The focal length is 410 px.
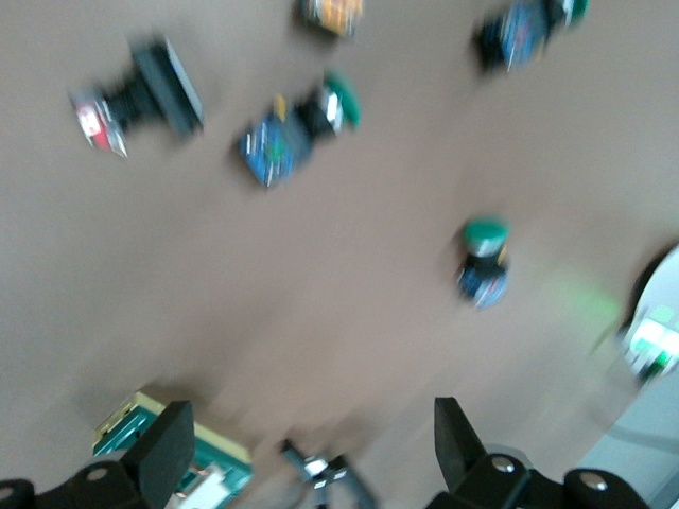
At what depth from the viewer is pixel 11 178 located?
0.225 m

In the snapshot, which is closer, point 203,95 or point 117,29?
point 117,29

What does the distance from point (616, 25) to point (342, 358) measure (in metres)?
0.384

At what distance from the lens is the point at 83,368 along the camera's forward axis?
0.917ft

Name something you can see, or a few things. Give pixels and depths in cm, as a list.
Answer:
- switch [220,460]: 31.6 cm

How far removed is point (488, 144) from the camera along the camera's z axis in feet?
1.150

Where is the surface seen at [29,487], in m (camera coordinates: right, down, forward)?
(-0.076, 0.057, 0.100)

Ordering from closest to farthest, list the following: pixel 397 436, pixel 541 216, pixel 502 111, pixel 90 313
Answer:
pixel 90 313, pixel 502 111, pixel 541 216, pixel 397 436

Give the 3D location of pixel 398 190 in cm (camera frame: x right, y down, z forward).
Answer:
(4.5, -5.3, 33.0)

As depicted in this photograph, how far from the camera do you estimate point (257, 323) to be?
32.3 centimetres

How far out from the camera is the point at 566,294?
476mm

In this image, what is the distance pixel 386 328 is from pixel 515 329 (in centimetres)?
17.4

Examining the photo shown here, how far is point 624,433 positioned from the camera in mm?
689

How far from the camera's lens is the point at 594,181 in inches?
16.71

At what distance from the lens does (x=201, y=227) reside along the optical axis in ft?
0.909

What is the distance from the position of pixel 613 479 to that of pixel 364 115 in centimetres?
25.7

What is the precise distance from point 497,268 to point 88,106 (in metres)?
0.330

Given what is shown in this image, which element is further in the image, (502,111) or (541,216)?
(541,216)
